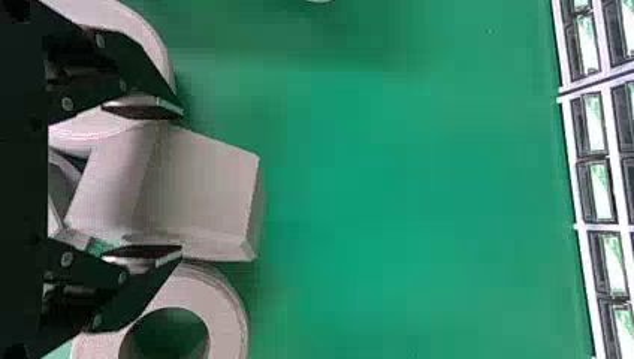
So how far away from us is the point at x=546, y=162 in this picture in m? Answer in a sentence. Its depth is about 0.392 m.
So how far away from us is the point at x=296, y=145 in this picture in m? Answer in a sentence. Its depth is about 0.284 m.
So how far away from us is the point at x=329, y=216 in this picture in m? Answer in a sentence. Its depth is about 0.288 m.
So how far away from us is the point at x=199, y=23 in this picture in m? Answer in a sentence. Its depth is about 0.266 m.
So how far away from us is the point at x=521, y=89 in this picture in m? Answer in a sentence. Its depth is about 0.390 m.
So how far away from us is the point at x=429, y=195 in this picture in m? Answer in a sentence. Its depth is about 0.328 m.
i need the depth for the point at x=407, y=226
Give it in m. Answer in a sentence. The camera is 0.315 m from the point at x=407, y=226.
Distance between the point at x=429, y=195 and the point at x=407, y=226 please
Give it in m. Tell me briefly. Roughly 0.042 m.
